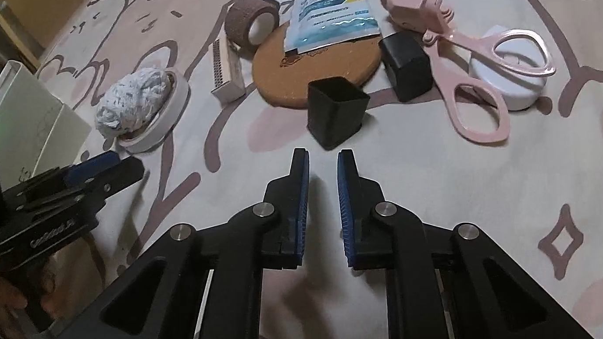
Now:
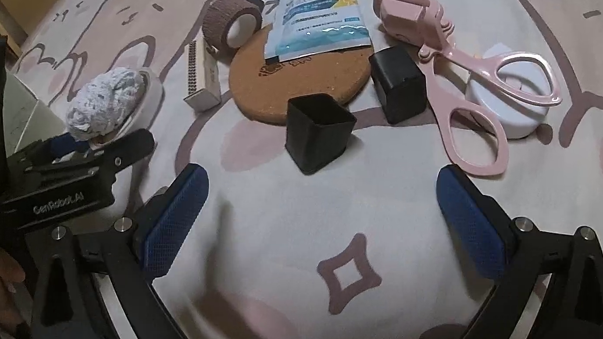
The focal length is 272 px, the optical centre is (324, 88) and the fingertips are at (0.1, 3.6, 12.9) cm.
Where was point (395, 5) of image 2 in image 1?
out of view
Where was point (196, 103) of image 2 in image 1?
[222, 95]
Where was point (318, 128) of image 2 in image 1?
[336, 105]
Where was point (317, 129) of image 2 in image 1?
[336, 106]
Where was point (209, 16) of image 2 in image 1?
[230, 16]
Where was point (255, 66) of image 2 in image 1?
[276, 59]
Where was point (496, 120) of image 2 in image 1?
[496, 93]
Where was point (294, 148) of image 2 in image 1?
[315, 127]
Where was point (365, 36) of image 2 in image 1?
[374, 26]
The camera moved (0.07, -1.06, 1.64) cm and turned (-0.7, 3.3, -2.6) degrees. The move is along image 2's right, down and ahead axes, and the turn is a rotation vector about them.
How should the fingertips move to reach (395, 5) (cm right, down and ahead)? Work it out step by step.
Same point in image 1: out of view, so can't triangulate
Estimated depth ≈ 14.8 cm
Right of the camera ≈ 4.1 cm
Down from the camera ≈ -4.8 cm
From the fingertips = (right, down, depth) - fingertips = (4.1, -4.8, 14.8) - (0.1, 3.6, 12.9) = (4.0, -8.4, 1.9) cm
Would closing now pinch that exact spot? no
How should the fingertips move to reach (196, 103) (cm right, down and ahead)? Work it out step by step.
Same point in image 1: (222, 95)
Lens distortion: too large to triangulate
Estimated depth ≈ 16.4 cm
Right of the camera ≈ -8.4 cm
Down from the camera ≈ 0.9 cm
From the fingertips = (right, down, depth) - fingertips = (-8.4, 0.9, 16.4) - (0.1, 3.6, 12.9) = (-8.5, -2.7, 3.5) cm
Would closing now pinch that exact spot? no
